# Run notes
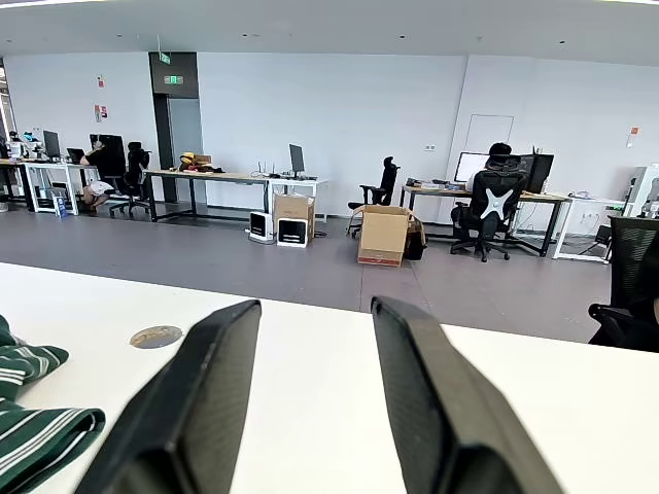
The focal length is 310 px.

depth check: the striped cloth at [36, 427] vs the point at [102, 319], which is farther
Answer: The point at [102, 319].
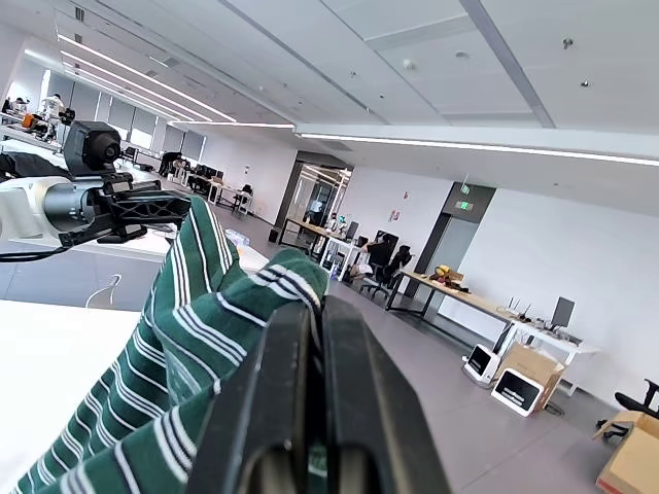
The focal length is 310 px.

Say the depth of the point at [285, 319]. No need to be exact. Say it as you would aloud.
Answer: Three inches.
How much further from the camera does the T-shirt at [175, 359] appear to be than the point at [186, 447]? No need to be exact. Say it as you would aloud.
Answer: One inch.
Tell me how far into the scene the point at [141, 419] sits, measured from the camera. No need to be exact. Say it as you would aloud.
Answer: Five inches.
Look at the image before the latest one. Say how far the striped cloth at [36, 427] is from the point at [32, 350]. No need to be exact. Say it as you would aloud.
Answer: Five inches.
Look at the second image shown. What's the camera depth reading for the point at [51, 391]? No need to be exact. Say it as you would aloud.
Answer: Eighteen inches.
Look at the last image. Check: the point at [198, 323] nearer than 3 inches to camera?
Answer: No.
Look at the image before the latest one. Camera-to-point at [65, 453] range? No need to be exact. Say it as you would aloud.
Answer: Eight inches.
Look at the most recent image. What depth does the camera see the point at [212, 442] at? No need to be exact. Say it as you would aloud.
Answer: Two inches.
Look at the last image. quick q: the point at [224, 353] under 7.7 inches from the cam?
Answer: Yes.
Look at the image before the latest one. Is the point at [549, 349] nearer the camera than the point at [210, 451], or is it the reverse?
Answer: The point at [210, 451].
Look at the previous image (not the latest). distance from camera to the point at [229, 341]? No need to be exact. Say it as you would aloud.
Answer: Three inches.
